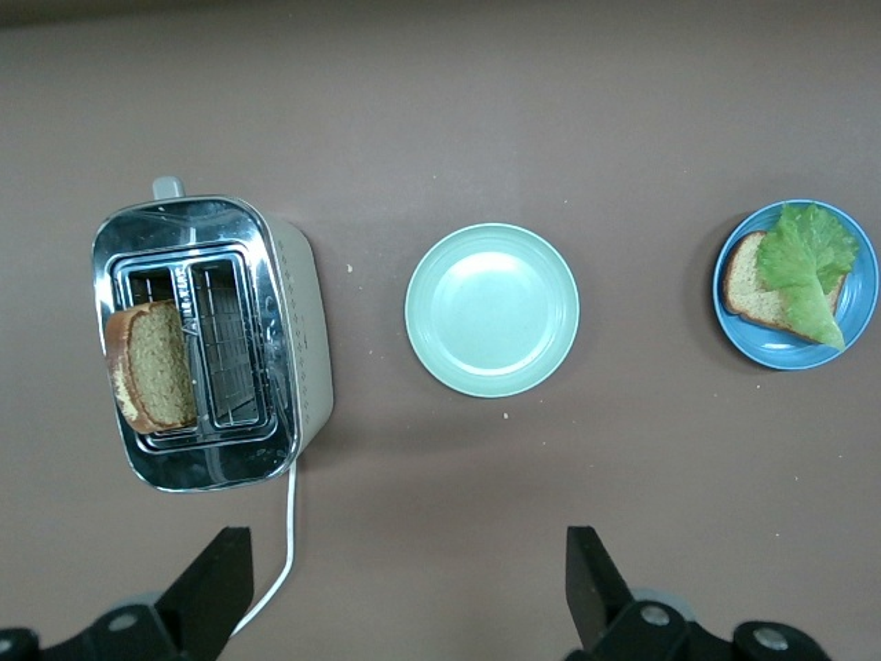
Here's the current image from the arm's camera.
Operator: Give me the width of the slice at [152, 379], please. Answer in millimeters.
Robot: About 62 mm
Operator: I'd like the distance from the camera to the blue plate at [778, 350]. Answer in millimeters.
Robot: About 632 mm
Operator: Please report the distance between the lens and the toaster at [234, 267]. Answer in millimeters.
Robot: About 436 mm
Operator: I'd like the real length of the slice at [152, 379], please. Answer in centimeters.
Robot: About 10.1 cm
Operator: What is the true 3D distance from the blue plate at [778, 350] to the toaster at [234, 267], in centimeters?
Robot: About 60.8 cm
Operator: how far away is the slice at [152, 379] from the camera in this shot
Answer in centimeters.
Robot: About 42.0 cm
